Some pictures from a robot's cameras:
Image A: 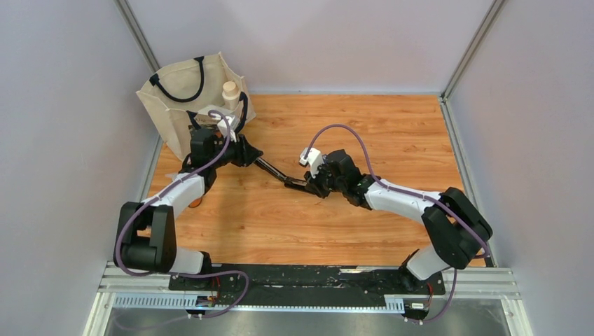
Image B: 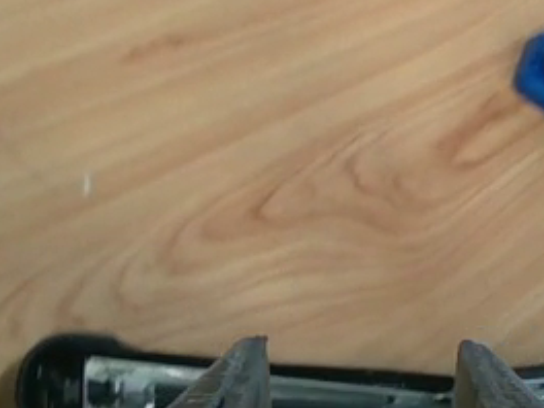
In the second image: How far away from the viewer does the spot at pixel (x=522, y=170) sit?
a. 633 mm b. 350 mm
b
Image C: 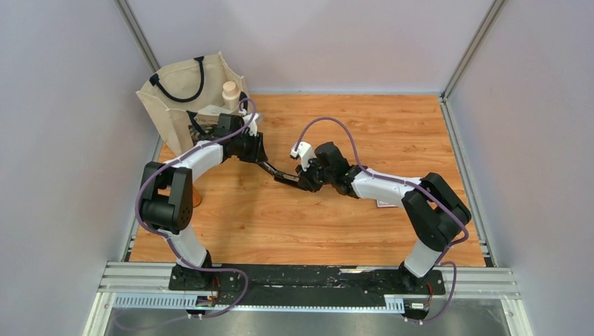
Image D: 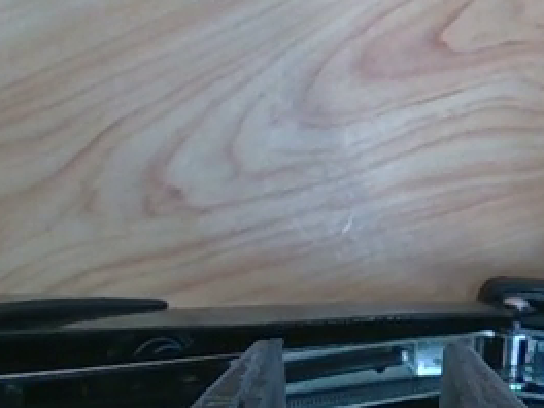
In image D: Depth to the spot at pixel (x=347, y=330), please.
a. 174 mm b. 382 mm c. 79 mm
a
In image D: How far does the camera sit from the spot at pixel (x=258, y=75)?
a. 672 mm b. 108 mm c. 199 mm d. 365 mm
c
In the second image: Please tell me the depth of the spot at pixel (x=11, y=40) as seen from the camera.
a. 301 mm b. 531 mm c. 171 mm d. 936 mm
a
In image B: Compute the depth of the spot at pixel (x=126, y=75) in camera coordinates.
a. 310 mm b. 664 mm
a
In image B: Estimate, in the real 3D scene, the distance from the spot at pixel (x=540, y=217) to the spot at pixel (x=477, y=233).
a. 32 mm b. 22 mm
a
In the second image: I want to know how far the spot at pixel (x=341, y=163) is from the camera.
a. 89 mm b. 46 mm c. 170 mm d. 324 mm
d
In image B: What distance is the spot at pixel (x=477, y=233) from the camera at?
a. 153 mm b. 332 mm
b
